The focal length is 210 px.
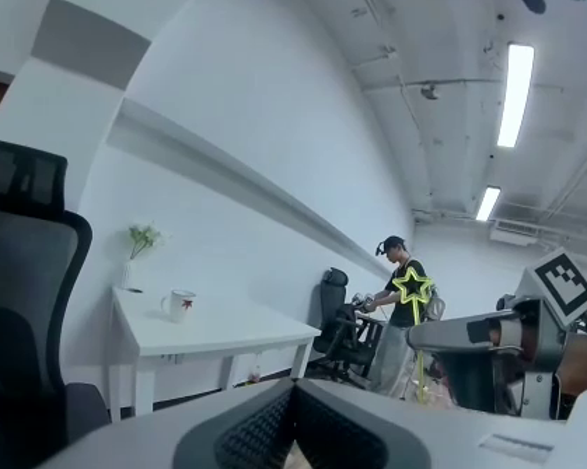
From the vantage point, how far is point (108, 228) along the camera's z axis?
0.73 metres

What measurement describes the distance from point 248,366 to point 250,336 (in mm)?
986

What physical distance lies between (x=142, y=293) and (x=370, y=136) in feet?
9.17

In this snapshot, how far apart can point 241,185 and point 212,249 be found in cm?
43.3

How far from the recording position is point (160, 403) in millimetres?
841

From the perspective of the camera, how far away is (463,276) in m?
4.27

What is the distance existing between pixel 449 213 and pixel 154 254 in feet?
19.34

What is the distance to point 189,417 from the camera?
5.5cm

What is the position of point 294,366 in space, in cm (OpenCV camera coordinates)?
(0.8, 65.4, 92.2)

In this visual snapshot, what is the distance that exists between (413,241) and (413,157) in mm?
2647

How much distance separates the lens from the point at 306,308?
6.273ft

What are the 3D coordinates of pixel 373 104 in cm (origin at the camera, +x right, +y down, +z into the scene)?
(100.7, -170.6, 250.9)

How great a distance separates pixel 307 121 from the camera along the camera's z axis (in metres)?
1.50

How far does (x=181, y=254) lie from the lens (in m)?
1.00

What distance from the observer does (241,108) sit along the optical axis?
1.05 meters

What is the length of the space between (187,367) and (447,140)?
419.0 centimetres

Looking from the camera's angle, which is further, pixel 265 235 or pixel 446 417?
pixel 265 235

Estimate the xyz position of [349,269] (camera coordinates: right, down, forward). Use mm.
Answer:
(725, 440, 2648)

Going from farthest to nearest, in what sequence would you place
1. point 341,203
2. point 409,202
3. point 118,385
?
point 409,202 > point 341,203 > point 118,385

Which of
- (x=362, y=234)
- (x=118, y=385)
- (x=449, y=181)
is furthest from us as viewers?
(x=449, y=181)

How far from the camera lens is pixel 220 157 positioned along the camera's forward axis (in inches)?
42.20

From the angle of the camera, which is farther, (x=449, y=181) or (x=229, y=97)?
(x=449, y=181)
